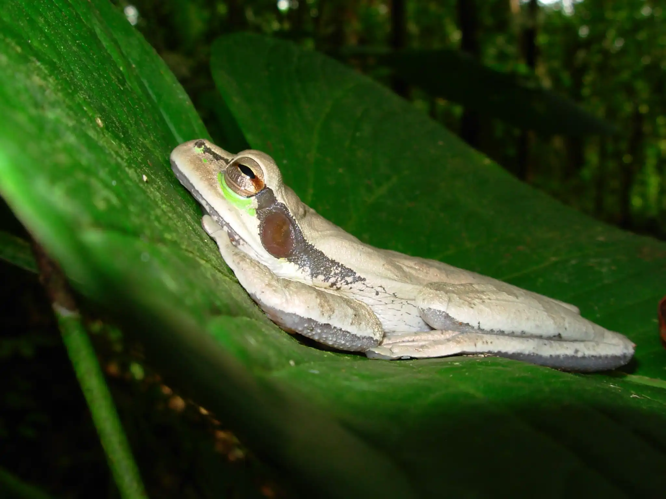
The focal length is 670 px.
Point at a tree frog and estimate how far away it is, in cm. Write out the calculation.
Location: (373, 279)
Opposite edges: (174, 170), (617, 366)
Span in pixels = sqrt((617 - 174)^2 + (366 - 170)^2) = 484 px
True span ≈ 6.0 cm
Distance = focal length * true span / span in pixels = 670 * 6.0 / 484 = 8.3 cm
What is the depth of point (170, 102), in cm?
8.2
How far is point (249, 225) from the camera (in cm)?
8.1
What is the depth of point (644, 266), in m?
0.10
